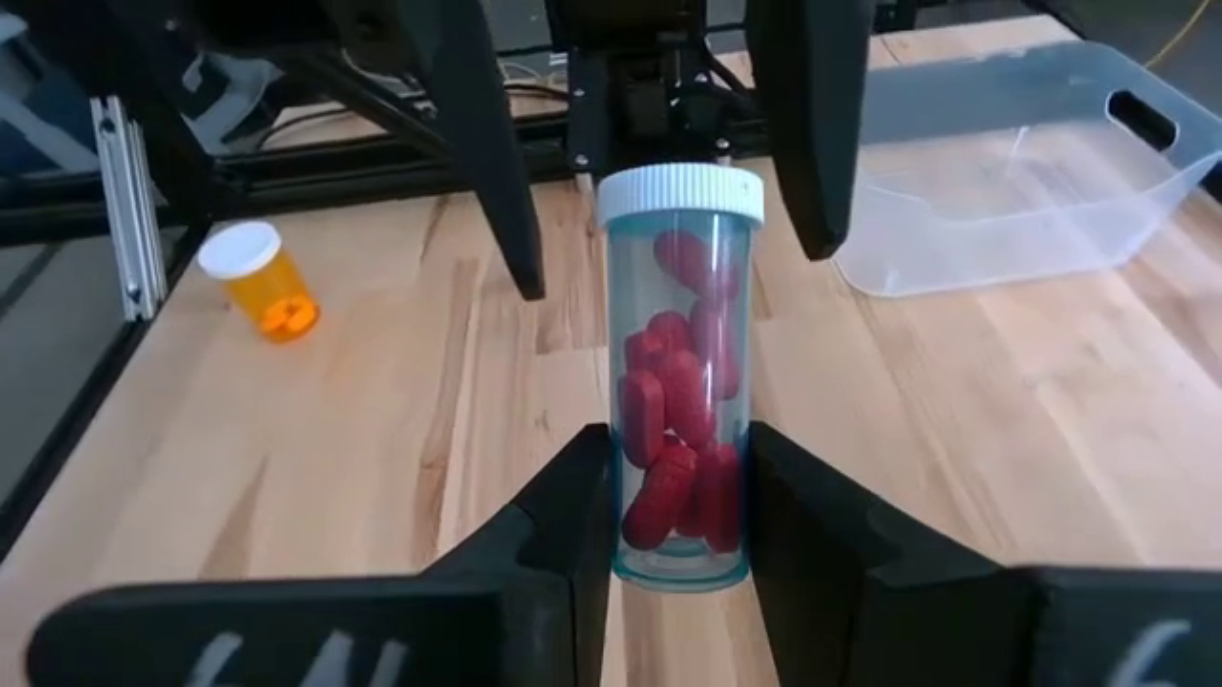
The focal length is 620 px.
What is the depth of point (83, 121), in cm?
116.1
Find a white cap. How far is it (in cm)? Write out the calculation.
Position in the image: (676, 184)
Opposite edges: (598, 195), (762, 193)
Size in pixels = √((762 - 598)² + (195 - 193)²) = 164 px
Real size ≈ 2.6 cm
Depth = focal length × real size / size in pixels = 620 × 2.6 / 164 = 9.8 cm
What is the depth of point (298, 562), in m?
0.29
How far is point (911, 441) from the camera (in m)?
0.30
